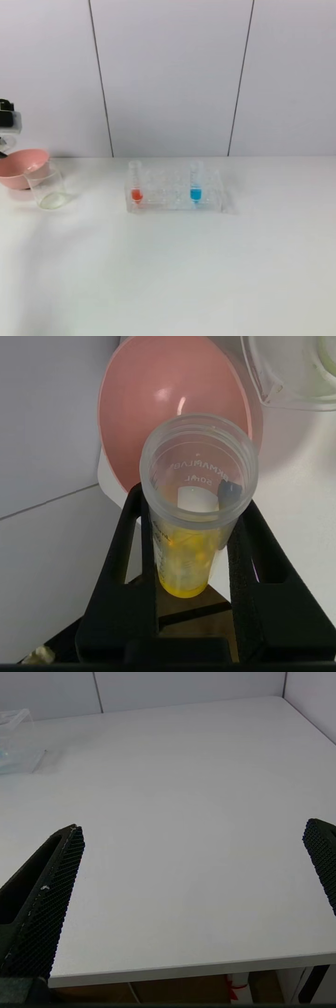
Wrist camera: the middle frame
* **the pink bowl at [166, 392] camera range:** 27.6 centimeters.
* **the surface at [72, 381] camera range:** 30.5 centimeters.
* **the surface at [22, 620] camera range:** 50.8 centimeters.
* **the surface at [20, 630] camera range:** 52.0 centimeters.
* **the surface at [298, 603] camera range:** 7.2 centimeters.
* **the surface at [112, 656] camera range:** 6.7 centimeters.
